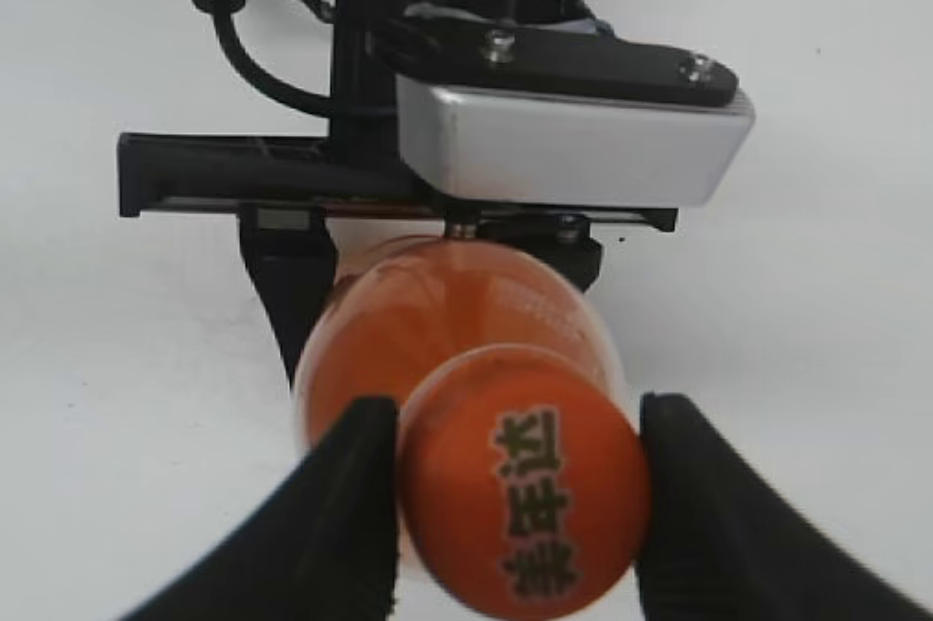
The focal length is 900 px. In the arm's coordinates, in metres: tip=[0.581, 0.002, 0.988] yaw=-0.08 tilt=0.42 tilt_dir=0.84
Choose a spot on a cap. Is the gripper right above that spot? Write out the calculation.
Cap: pixel (522, 505)
Where the gripper would land: (522, 472)
Offset right in the picture ≈ -0.005 m
Offset up in the picture ≈ 0.003 m
Picture right, in the arm's axes = (cos(yaw), sin(yaw)) = (cos(-0.08), sin(-0.08)) = (0.997, -0.080)
Picture up, in the arm's axes = (-sin(yaw), cos(yaw)) = (0.080, 0.997)
Move = offset right × picture right + offset up × picture up = -0.005 × (0.997, -0.080) + 0.003 × (0.080, 0.997) = (-0.005, 0.003) m
Target = tip + move = (0.581, 0.002) + (-0.005, 0.003) = (0.576, 0.005) m
Length of the move = √((-0.005)² + 0.003²) = 0.006 m
Lined up (within 0.02 m)? 0.006 < 0.02, so yes
